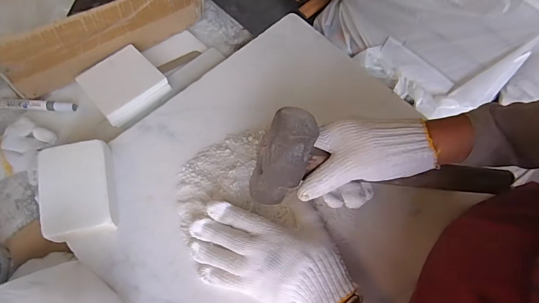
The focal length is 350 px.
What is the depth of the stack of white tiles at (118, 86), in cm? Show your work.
Edges: (94, 105), (154, 65)
Physical size across the line of sight ≈ 10.5 cm
Apparent size = √((154 - 94)² + (105 - 65)²) = 72 px
Depth = focal length × physical size / apparent size = 350 × 10.5 / 72 = 51.0 cm
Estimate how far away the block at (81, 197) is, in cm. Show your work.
Edges: (71, 143), (71, 239)
Physical size across the line of sight ≈ 11.3 cm
Apparent size = 239 - 143 = 96 px
Depth = focal length × physical size / apparent size = 350 × 11.3 / 96 = 41.2 cm
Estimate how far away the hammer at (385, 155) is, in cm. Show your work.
Edges: (250, 189), (491, 172)
Physical size across the line of sight ≈ 25.2 cm
Apparent size = √((491 - 250)² + (189 - 172)²) = 242 px
Depth = focal length × physical size / apparent size = 350 × 25.2 / 242 = 36.4 cm
